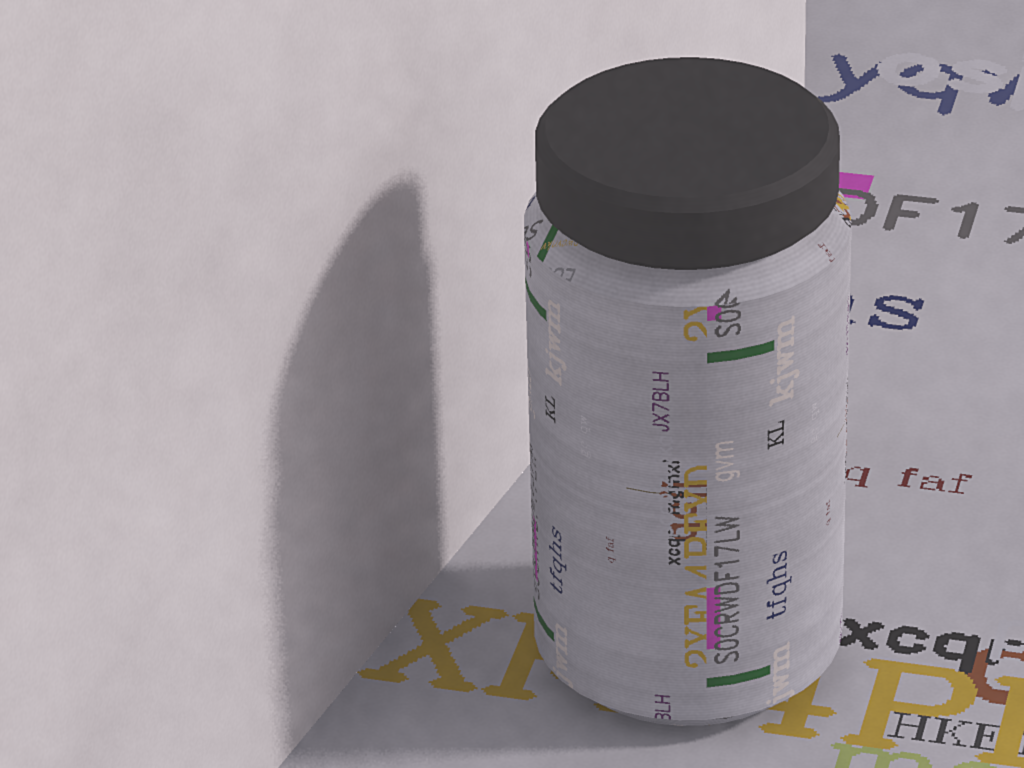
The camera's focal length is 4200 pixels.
The depth gap between pixel [87, 209] and the farther pixel [556, 583] is 11.7 cm.
The distance from the camera to the jar at pixel [687, 388] is 75.8 cm.
From the lens, pixel [912, 566] is about 84.9 cm away.
Between pixel [339, 535] and pixel [6, 306], the lens is nearest to pixel [6, 306].
Pixel [280, 285] sits 75.4 cm from the camera.
